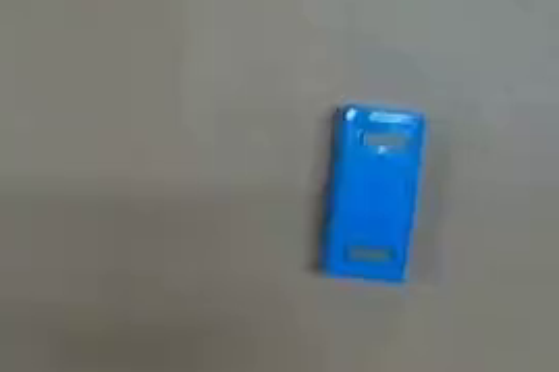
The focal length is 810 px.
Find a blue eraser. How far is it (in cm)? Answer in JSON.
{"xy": [377, 142], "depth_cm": 50.2}
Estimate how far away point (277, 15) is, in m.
0.52
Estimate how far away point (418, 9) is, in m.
0.52
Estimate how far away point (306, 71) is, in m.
0.53
